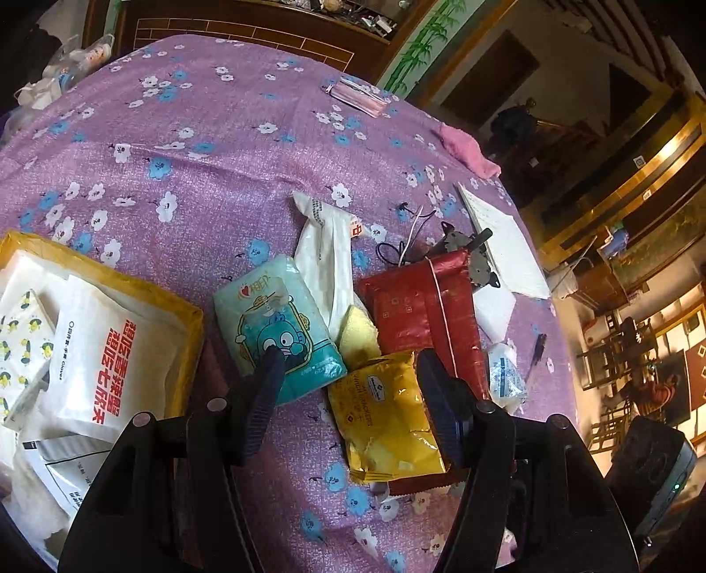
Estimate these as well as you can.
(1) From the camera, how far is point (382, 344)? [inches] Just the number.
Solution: 6.7
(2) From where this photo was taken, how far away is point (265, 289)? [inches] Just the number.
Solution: 5.7
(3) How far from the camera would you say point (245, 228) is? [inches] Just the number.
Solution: 7.5
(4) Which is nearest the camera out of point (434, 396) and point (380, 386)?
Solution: point (434, 396)
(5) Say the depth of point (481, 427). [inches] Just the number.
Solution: 2.7
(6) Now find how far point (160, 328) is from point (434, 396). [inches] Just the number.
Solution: 5.2
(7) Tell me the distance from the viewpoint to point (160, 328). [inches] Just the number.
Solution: 4.6
